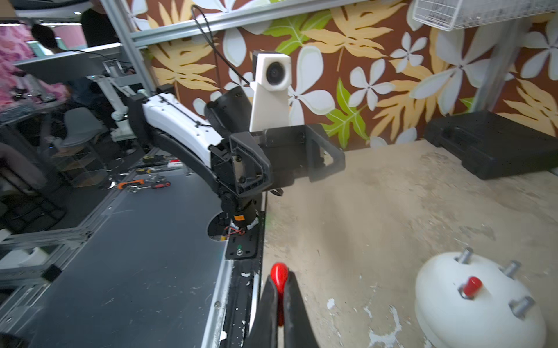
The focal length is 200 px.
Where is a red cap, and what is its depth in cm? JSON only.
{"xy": [473, 285], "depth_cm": 21.0}
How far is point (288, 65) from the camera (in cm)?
20.9
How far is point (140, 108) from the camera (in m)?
0.395
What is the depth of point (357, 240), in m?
0.420
